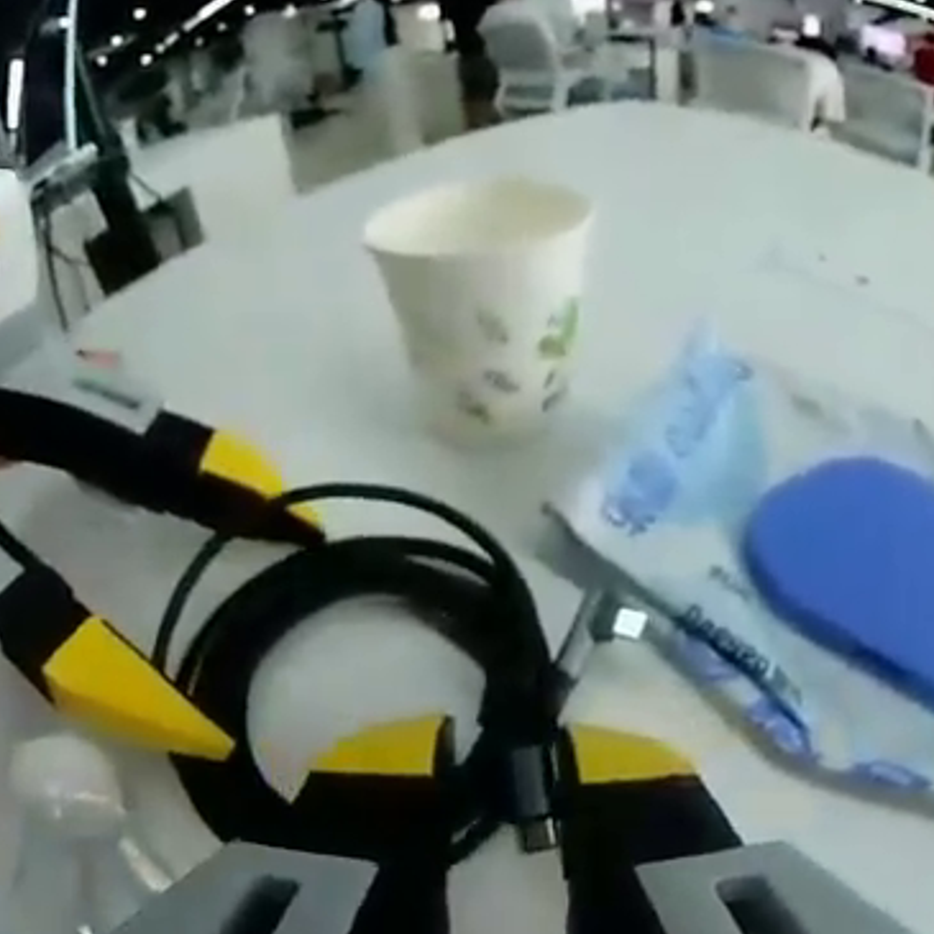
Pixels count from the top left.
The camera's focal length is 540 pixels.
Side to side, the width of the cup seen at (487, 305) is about 2.2 in.
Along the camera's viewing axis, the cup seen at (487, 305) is 5.7 in out.
